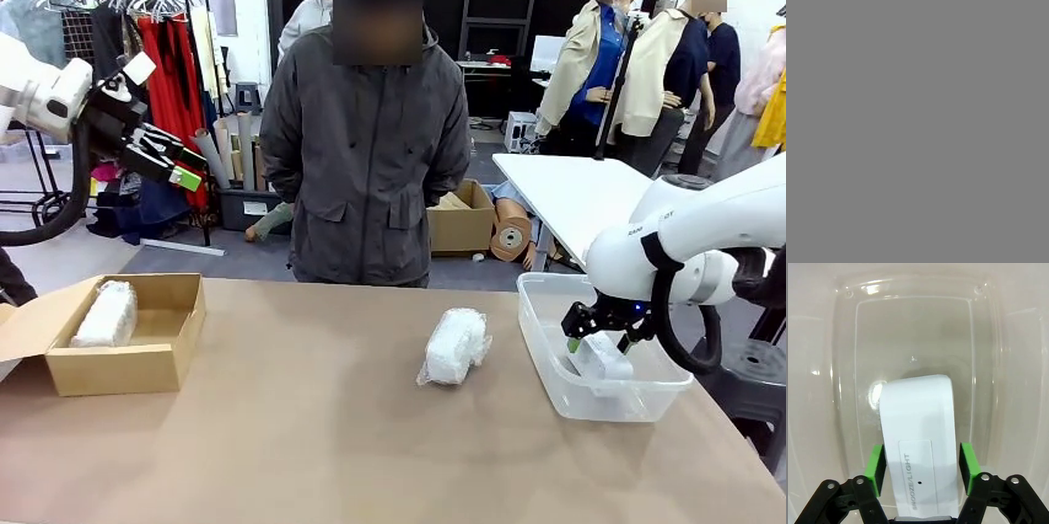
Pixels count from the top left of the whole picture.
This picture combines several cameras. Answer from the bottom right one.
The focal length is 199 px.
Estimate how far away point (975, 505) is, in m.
0.08
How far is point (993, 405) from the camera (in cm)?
18.8
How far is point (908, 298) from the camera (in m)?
0.18
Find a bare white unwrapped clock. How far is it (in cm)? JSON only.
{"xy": [917, 427], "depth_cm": 12.0}
